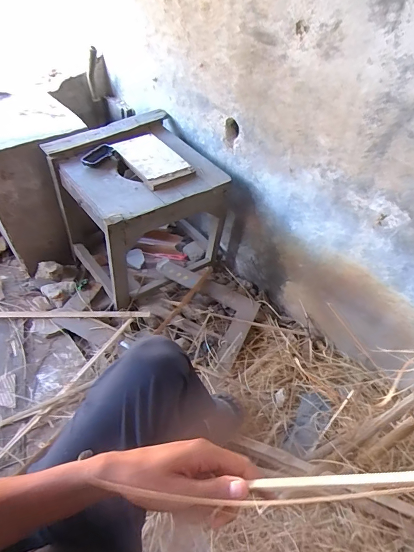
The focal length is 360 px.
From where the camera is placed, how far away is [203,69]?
105.6 centimetres

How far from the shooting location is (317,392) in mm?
1042

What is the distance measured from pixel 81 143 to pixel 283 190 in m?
0.663

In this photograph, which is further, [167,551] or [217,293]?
[217,293]

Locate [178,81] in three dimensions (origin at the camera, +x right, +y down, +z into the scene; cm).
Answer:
(-9.3, -63.1, 115.2)

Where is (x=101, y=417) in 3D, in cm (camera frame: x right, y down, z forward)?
(-15.2, 20.3, 51.0)

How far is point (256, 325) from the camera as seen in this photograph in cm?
119.9

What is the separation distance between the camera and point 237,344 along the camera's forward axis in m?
1.151

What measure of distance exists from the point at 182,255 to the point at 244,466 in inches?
44.97

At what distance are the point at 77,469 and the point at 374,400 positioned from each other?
901mm

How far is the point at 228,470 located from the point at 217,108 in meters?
1.005

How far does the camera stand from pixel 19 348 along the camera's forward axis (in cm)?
111.1

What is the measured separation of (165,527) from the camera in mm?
799

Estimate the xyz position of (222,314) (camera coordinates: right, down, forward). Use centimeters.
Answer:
(5.5, 13.5, 123.7)

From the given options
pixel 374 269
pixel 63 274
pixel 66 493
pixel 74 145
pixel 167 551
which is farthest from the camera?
pixel 63 274

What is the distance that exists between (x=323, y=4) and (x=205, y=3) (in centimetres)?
38.4

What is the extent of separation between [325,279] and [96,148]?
811mm

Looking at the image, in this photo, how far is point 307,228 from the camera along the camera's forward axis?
1.019 meters

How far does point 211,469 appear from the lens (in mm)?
357

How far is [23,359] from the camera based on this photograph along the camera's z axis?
1.091m

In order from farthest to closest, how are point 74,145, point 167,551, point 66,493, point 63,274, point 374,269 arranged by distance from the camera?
point 63,274, point 74,145, point 374,269, point 167,551, point 66,493

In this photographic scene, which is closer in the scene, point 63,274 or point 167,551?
point 167,551

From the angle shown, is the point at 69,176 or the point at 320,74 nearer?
the point at 320,74
